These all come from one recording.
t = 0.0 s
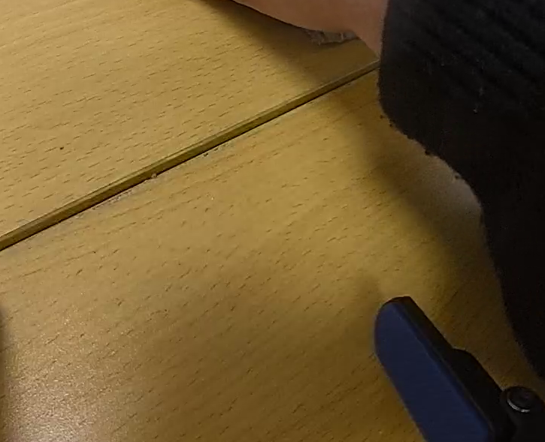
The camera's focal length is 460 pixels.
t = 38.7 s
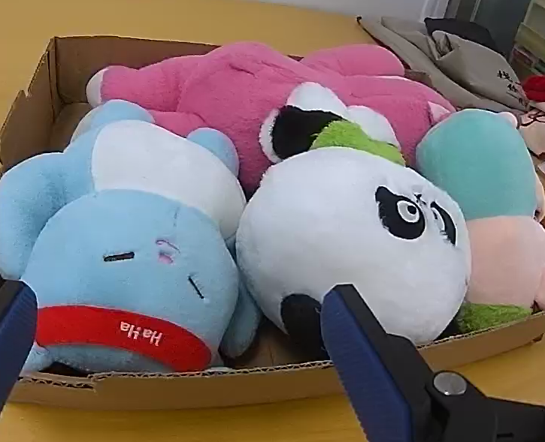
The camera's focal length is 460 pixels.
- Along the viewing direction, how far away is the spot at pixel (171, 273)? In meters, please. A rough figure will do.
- Relative to the camera, the spot at pixel (171, 273) sits at a depth of 0.21 metres.
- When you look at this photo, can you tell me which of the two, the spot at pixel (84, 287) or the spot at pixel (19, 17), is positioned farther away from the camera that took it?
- Measured from the camera, the farther of the spot at pixel (84, 287) and the spot at pixel (19, 17) is the spot at pixel (19, 17).
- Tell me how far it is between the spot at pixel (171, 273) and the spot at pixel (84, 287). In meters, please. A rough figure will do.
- A straight line from the spot at pixel (171, 273) to the spot at pixel (84, 287) would be 0.04 metres long.
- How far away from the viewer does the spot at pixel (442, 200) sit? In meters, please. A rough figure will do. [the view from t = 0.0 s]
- The camera sees the spot at pixel (442, 200) at a depth of 0.16 metres.
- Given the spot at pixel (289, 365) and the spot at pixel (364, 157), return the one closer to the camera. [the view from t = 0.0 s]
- Of the spot at pixel (289, 365) and the spot at pixel (364, 157), the camera is closer to the spot at pixel (289, 365).
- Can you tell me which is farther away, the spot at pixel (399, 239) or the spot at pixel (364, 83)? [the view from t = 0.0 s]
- From the camera's viewpoint, the farther of the spot at pixel (399, 239) and the spot at pixel (364, 83) is the spot at pixel (364, 83).
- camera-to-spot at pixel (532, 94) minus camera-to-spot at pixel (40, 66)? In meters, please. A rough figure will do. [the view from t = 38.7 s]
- Along the optical axis, the spot at pixel (532, 94) is offset behind the spot at pixel (40, 66) by 0.33 metres.
